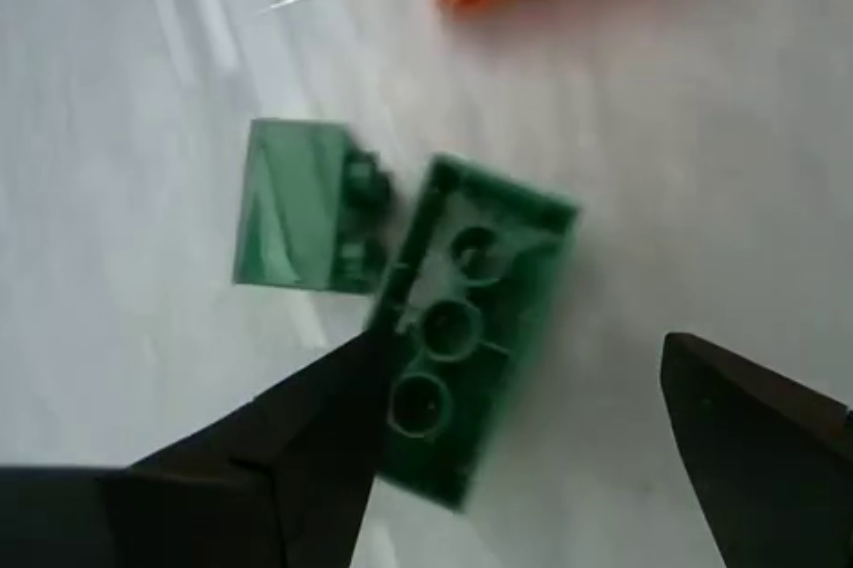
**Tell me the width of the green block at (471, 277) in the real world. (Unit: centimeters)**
3.3 centimeters

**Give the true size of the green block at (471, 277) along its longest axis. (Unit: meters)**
0.064 meters

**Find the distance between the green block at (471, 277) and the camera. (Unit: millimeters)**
119 millimeters

